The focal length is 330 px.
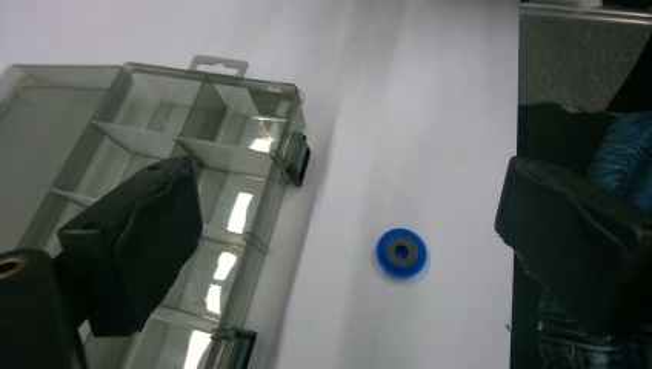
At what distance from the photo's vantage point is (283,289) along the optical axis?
0.199 m

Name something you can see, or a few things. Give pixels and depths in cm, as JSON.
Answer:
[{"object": "wheel", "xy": [400, 251], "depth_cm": 19.6}]

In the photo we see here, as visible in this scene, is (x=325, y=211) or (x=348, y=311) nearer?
(x=348, y=311)

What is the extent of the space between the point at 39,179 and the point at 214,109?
0.143 meters

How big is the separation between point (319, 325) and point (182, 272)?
9.1cm

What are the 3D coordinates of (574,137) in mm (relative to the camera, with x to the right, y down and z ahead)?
(227, -42, 300)

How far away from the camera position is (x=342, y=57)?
263 millimetres

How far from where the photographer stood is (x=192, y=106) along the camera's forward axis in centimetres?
20.9

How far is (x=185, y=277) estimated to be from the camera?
207 mm

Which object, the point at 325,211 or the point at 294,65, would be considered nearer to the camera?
the point at 325,211

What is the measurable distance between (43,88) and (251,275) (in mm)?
254

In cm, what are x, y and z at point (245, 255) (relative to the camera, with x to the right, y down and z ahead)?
(-4.1, 3.7, 17.2)

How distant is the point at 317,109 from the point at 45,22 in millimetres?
292

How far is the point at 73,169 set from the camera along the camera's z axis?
20.7cm

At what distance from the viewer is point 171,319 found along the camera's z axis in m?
0.192

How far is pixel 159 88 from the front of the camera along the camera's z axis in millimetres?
241

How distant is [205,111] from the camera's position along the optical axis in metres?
0.222

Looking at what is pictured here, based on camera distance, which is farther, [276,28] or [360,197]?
[276,28]
